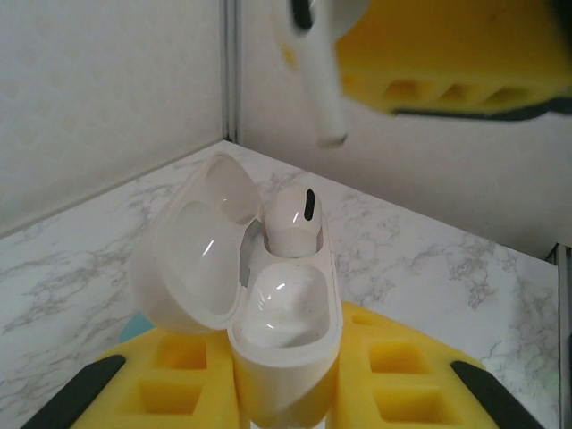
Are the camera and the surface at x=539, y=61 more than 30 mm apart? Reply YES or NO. YES
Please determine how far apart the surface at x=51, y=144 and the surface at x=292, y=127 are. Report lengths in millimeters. 482 mm
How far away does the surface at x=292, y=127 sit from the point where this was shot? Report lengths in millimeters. 819 mm
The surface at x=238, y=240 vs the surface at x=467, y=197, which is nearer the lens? the surface at x=238, y=240
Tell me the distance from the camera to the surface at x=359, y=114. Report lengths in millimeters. 713 mm
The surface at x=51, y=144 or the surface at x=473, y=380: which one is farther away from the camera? the surface at x=51, y=144
